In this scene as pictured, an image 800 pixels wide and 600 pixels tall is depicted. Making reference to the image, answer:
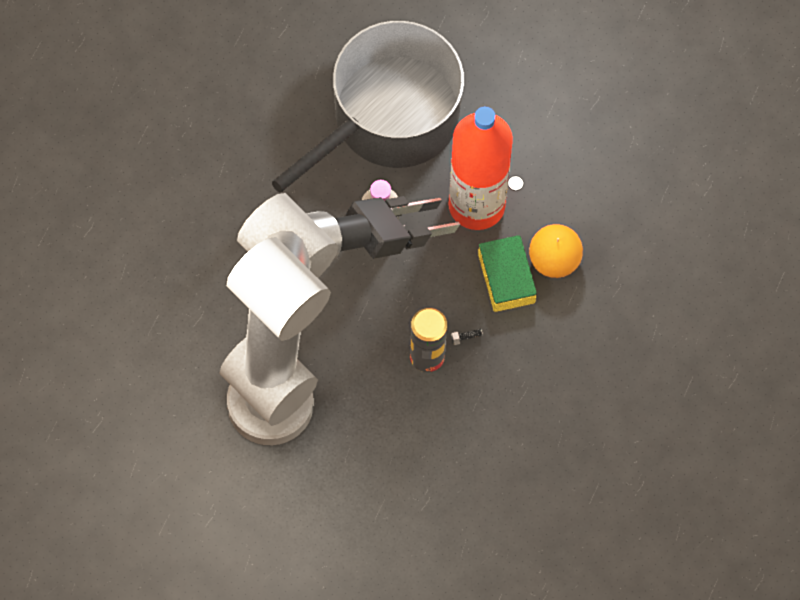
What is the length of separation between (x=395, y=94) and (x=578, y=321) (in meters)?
0.472

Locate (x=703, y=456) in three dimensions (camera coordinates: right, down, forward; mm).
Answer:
(454, 234, 4759)

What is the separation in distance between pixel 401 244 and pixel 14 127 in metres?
0.706

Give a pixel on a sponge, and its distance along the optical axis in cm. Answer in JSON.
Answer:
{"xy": [507, 273], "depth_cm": 482.7}

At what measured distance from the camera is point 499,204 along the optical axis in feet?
15.878

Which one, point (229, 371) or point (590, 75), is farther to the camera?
point (590, 75)

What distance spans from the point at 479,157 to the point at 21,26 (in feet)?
2.707

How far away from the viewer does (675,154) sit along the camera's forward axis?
4.950 meters

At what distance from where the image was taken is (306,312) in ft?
14.414

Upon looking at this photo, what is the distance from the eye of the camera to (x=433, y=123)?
16.271 feet

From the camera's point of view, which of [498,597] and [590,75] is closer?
[498,597]

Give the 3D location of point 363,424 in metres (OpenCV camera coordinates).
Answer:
(-0.055, 0.187, 4.770)

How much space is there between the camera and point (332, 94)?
4981 mm

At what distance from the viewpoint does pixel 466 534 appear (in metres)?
4.706

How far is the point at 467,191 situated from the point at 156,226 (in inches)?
19.38

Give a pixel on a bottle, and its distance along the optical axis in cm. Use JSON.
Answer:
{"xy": [480, 169], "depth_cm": 469.2}

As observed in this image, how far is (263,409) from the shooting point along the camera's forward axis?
4.626 meters

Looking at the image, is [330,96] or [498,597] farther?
[330,96]

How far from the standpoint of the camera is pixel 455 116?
4885 millimetres
